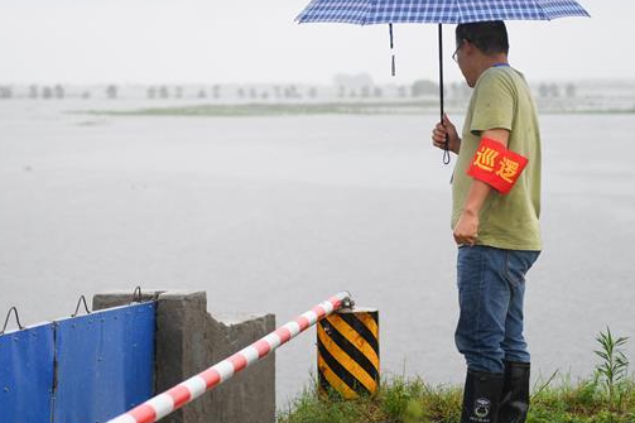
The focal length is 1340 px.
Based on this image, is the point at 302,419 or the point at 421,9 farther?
the point at 302,419

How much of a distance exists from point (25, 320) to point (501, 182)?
13.5 meters

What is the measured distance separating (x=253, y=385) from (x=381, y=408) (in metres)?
1.15

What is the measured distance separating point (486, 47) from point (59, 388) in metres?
2.68

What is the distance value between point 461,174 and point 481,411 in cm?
110

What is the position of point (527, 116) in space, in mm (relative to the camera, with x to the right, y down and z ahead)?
(966, -437, 6191)

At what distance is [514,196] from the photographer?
241 inches

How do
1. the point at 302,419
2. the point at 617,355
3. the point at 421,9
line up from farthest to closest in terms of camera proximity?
the point at 617,355, the point at 302,419, the point at 421,9

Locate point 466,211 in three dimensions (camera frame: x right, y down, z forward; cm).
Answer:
(66, 0, 598)

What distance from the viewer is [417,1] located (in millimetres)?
6286

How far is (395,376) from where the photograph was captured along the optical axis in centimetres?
883

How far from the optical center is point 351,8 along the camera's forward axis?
649 cm

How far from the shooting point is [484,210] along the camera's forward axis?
20.3 ft

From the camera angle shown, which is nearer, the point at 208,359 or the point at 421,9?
the point at 421,9

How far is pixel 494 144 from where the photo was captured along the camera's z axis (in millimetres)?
5998

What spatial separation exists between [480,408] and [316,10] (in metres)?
2.08

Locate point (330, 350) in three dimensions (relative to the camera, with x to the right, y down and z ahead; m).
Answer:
(0.08, 0.87, 8.40)

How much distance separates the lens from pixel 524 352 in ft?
21.3

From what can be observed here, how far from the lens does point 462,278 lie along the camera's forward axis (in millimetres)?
6206

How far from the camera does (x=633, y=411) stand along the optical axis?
750 cm

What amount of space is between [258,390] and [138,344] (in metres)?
1.50

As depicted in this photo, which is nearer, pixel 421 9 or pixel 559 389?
pixel 421 9

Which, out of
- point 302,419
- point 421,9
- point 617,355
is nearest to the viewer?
point 421,9
